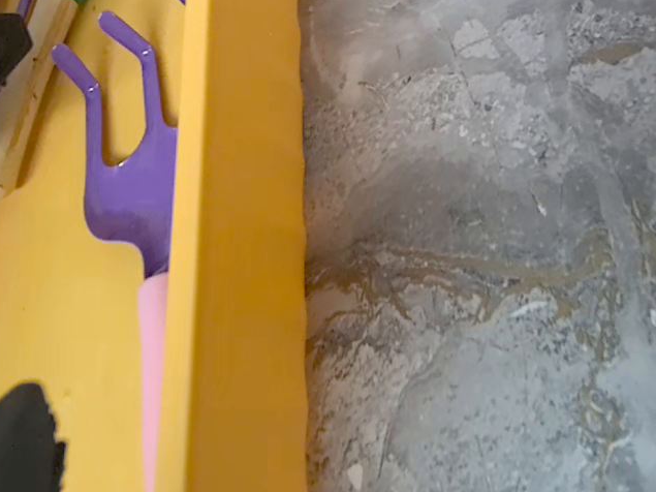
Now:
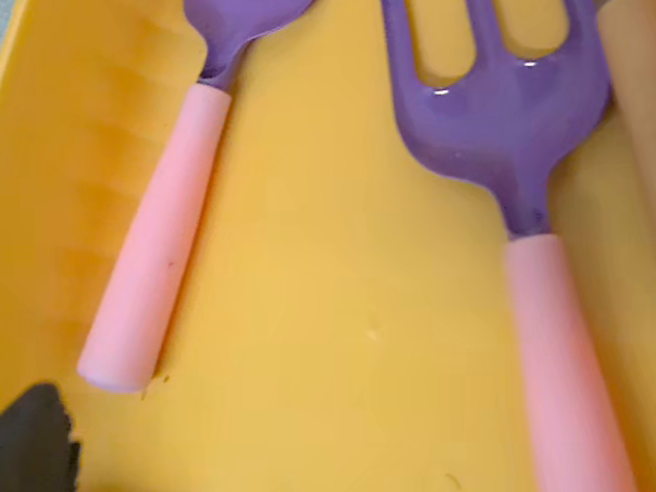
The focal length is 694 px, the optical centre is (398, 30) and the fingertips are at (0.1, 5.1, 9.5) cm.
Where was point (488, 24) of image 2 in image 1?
[155, 106]
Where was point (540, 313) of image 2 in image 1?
[152, 333]
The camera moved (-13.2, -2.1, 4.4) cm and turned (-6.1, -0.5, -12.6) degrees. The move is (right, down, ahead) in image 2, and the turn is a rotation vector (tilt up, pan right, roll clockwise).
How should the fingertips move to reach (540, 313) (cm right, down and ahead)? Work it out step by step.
Same point in image 1: (152, 333)
Lens distortion: small
With the camera's turn undone = (152, 333) rotated by (6.1, 0.5, 12.6) degrees = (117, 191)
Shift in x = 117 - 540 = -423 px
Pixels from centre = 117 - 398 = -281 px
Depth = (focal length * move right - pixels from centre * move ahead) / shift = (694 * (-13.2) - (-281) * 4.4) / (-423) = (-9160.8 - (-1236.4)) / (-423) = -7924.4 / (-423) = 18.7 cm
Right of the camera: about 3.8 cm
Down from the camera: about 7.1 cm
From the fingertips = (right, down, depth) - fingertips = (3.8, 7.1, 18.7) - (0.1, 5.1, 9.5) = (3.7, 2.0, 9.2) cm
If I closed now, would that point be between the fingertips? no
